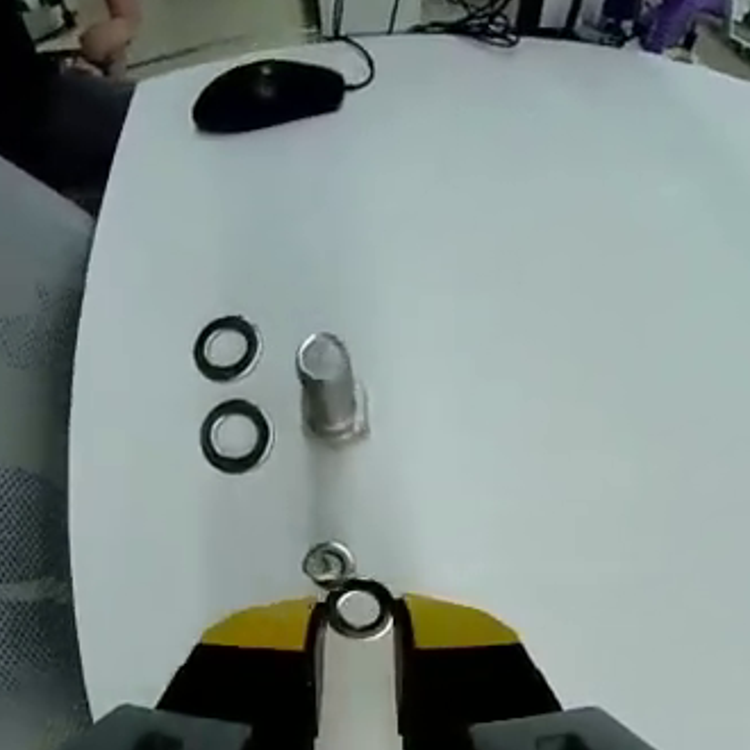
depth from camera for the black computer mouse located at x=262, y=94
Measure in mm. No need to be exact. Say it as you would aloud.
Two hundred eighty-seven millimetres.
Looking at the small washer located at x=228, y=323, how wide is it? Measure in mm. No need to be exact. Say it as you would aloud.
Thirty-five millimetres.
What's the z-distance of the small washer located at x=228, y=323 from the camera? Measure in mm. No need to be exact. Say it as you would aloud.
Two hundred forty-four millimetres.
